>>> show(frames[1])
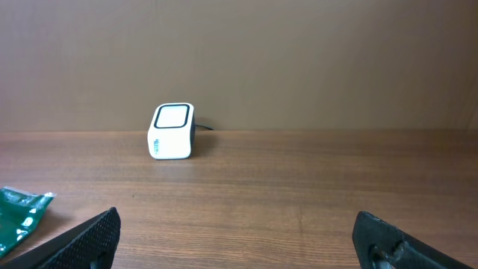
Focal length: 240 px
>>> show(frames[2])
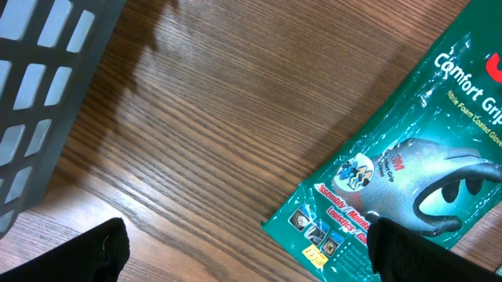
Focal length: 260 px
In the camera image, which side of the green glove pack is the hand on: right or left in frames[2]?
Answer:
left
